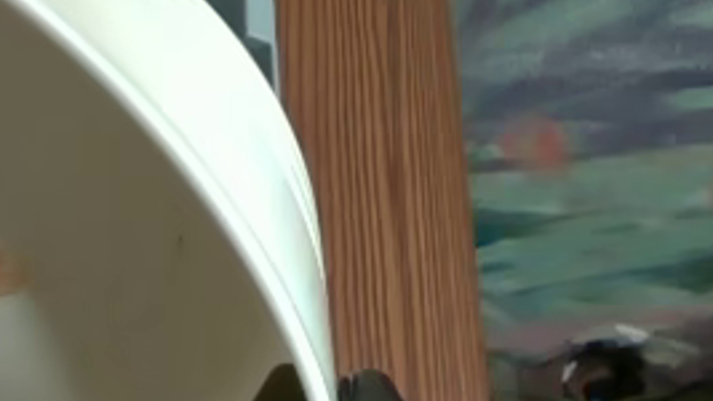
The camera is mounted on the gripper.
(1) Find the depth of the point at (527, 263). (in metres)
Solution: 1.041
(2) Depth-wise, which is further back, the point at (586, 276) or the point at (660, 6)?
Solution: point at (586, 276)
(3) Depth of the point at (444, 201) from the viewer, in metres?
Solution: 0.412
